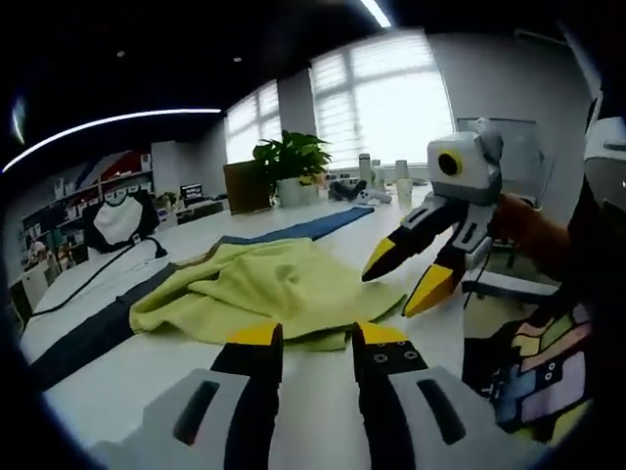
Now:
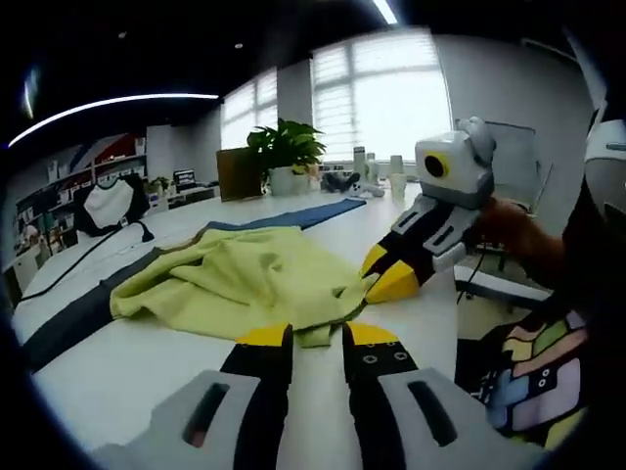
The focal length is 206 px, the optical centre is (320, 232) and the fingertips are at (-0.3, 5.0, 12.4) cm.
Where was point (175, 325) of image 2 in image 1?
[202, 338]
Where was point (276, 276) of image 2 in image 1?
[293, 287]
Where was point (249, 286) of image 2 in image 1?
[268, 298]
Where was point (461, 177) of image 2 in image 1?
[473, 174]
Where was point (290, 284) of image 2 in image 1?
[306, 294]
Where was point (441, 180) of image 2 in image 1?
[455, 178]
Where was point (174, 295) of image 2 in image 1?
[195, 309]
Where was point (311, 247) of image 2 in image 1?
[324, 257]
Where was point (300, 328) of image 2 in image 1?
[310, 331]
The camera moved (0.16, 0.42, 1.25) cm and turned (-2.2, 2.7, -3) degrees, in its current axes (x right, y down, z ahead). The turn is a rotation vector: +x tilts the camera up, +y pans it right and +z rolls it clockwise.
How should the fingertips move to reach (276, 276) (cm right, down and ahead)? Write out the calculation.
Same point in image 1: (293, 287)
Lens distortion: small
Corrected for the turn = (293, 287) rotated by (2.2, -2.7, 3) degrees = (281, 277)
Disparity in x = 281 − 276 = 5 px, too small to triangulate
Depth ≈ 17.5 cm
Right of the camera ≈ -3.9 cm
Down from the camera ≈ 3.9 cm
Offset = (right, down, depth) − fingertips = (-3.9, 3.9, 17.5) − (-0.3, 5.0, 12.4) = (-3.6, -1.1, 5.1) cm
Between the fingers? no
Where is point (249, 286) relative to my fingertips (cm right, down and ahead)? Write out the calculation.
Same point in image 1: (268, 298)
Lens distortion: small
Corrected for the turn = (268, 298) rotated by (2.2, -2.7, 3) degrees = (255, 287)
Disparity in x = 255 − 249 = 6 px, too small to triangulate
Depth ≈ 17.4 cm
Right of the camera ≈ -6.4 cm
Down from the camera ≈ 4.9 cm
Offset = (right, down, depth) − fingertips = (-6.4, 4.9, 17.4) − (-0.3, 5.0, 12.4) = (-6.1, -0.1, 5.0) cm
Between the fingers? no
